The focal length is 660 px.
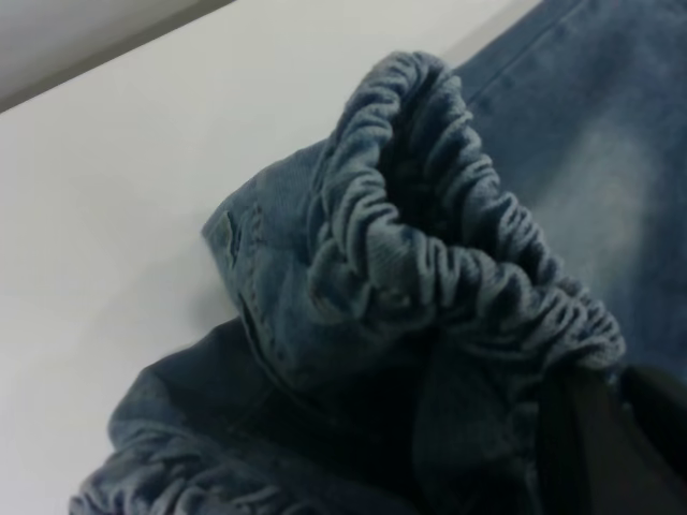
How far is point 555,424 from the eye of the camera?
0.106m

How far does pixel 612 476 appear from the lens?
9.0 centimetres

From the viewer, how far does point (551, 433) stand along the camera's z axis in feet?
0.348

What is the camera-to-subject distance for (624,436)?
0.331 feet

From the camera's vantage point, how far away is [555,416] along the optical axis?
0.108 metres

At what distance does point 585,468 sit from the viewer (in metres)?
0.092

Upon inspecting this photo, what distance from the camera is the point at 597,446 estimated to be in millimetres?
98

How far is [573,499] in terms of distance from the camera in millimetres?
85

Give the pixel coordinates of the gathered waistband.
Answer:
[429, 248]
